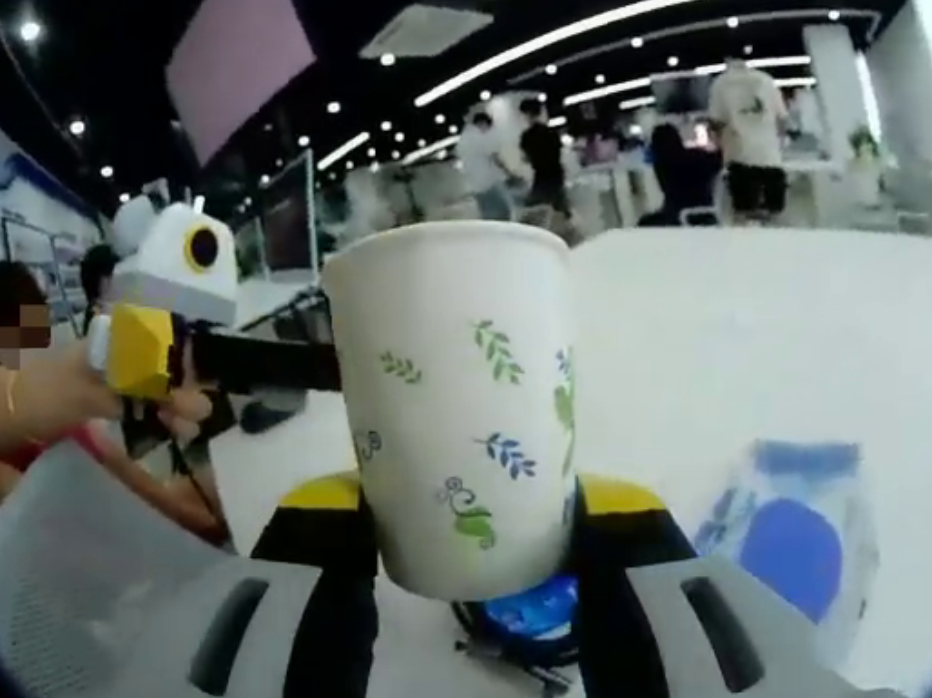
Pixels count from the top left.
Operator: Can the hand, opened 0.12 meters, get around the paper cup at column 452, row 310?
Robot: Yes.
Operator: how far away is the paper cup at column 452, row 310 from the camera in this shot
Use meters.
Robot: Approx. 0.076 meters.
